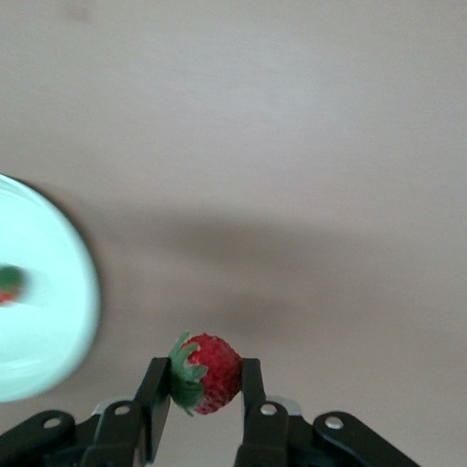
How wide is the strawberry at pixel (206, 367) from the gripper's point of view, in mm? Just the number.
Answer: 28
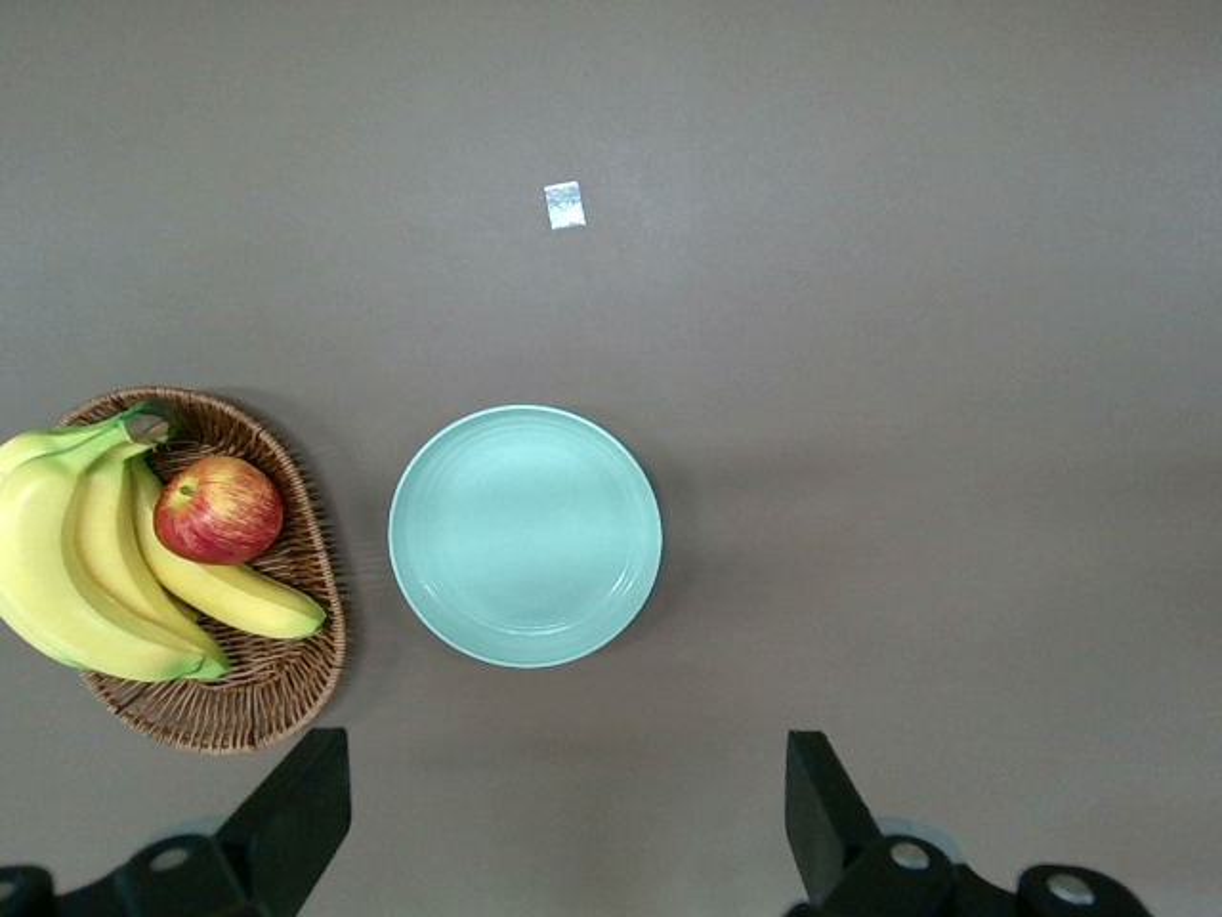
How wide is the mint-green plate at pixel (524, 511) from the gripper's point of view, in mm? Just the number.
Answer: 199
